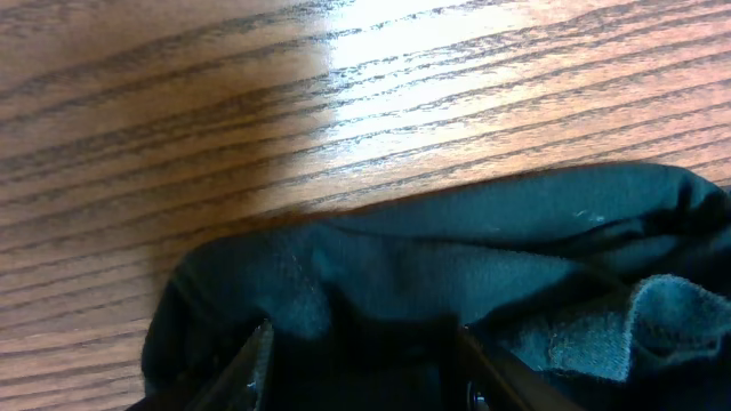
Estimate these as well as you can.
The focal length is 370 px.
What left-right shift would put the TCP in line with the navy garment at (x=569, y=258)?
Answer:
Right: 2.7 inches.
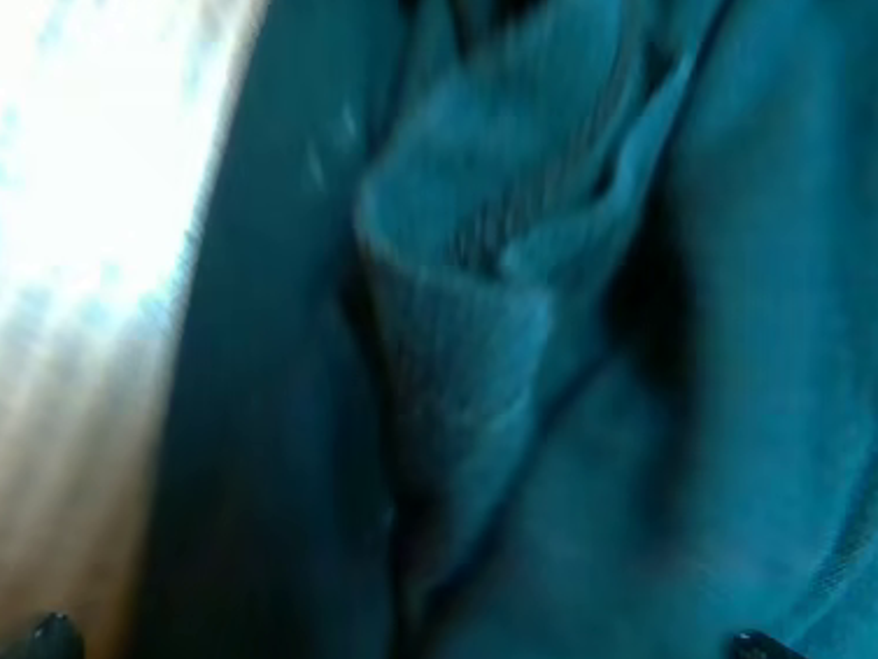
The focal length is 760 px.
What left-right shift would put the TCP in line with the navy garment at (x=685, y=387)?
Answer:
Right: 1.7 inches.
